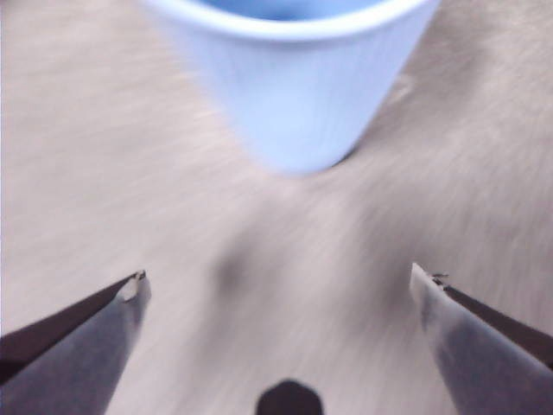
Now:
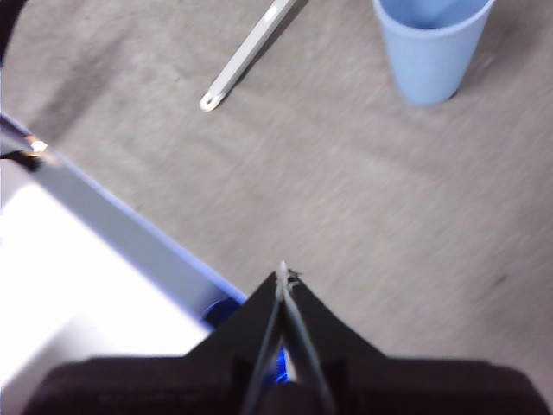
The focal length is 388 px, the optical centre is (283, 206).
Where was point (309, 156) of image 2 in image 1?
[54, 295]
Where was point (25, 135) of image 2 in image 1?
out of view
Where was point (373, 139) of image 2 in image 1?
[198, 250]
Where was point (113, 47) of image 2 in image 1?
out of view
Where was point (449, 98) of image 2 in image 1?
[341, 162]
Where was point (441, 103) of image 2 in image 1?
[328, 170]
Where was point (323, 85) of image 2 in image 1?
[89, 121]
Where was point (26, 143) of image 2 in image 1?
out of view
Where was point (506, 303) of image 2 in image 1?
out of view
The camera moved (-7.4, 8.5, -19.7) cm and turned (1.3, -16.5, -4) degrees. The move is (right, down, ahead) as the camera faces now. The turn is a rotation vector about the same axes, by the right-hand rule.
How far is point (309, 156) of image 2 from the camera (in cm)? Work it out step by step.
Same point in image 1: (54, 295)
Lens distortion: small
Without the rotation = (54, 295) rotated by (-1.3, 16.5, 4) degrees = (180, 283)
Parallax in x = 180 - 309 = -129 px
Pixels from centre = 180 - 283 = -103 px
Depth = (focal length * move right - pixels from centre * move ahead) / parallax = (388 * (-7.4) - (-103) * (-19.7)) / (-129) = (-2871.2 - 2029.1) / (-129) = -4900.3 / (-129) = 38.0 cm
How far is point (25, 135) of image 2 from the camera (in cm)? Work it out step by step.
Same point in image 1: out of view, so can't triangulate
Depth by eye: about 51.0 cm
